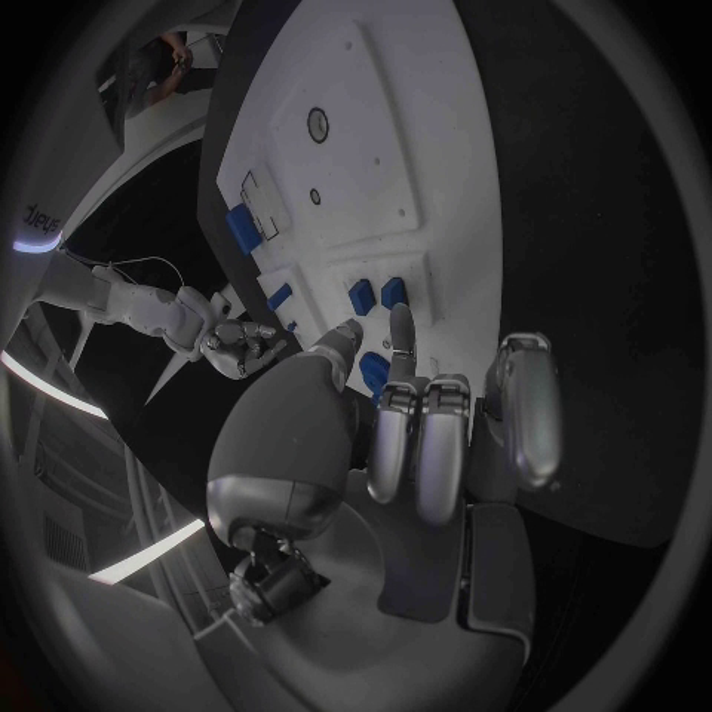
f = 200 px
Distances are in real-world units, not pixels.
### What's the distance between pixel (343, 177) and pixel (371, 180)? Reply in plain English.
From pixel (343, 177) to pixel (371, 180) it is 25 mm.

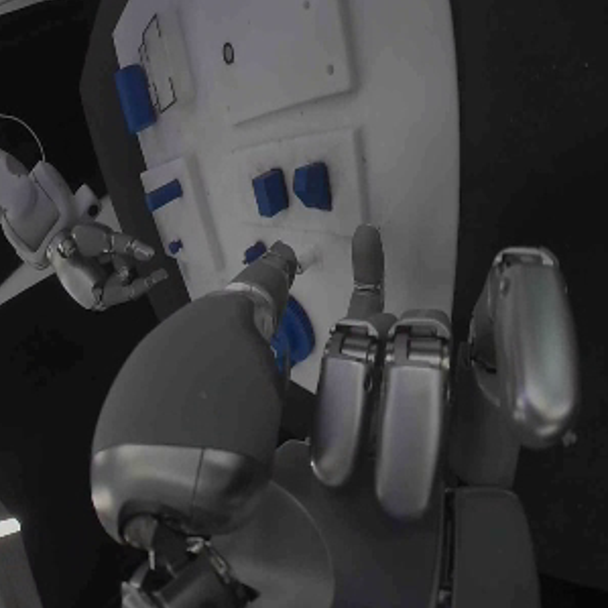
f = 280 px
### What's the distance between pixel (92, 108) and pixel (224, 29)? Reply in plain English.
From pixel (92, 108) to pixel (224, 29) it is 528 mm.

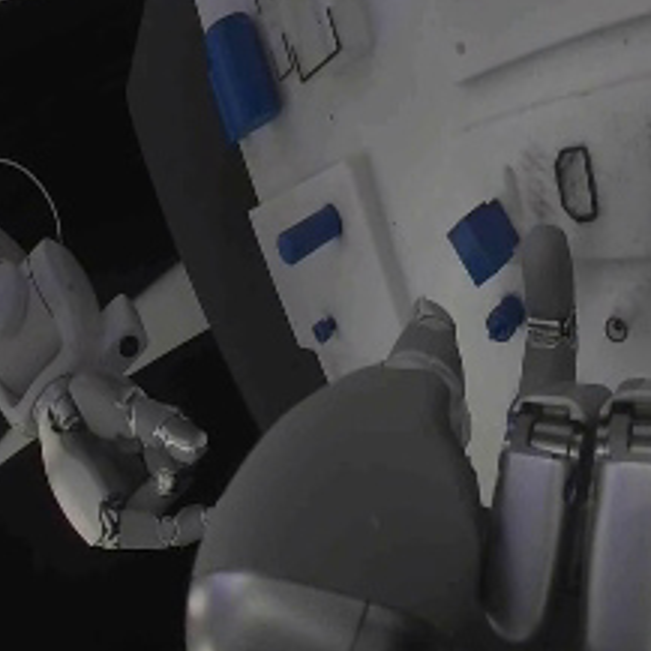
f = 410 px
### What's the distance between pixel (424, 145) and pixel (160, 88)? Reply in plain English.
From pixel (424, 145) to pixel (160, 88) it is 408 mm.

